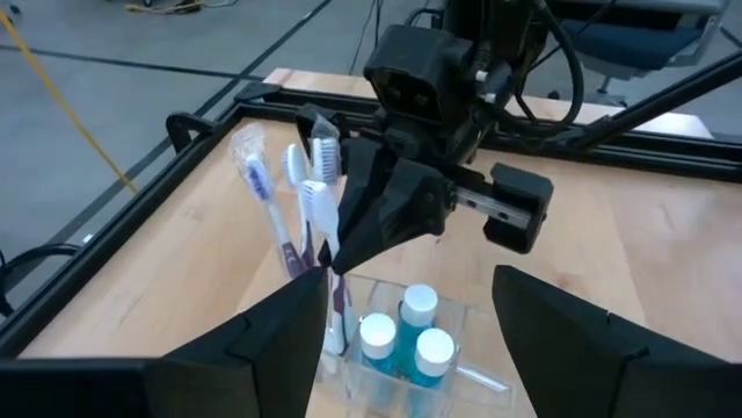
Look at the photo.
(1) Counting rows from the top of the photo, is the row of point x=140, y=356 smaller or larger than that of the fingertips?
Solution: larger
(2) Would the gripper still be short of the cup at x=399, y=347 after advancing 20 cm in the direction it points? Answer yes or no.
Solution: no
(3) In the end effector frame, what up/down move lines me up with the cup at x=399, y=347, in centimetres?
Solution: 11.7 down
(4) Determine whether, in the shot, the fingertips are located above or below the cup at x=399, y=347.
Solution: above
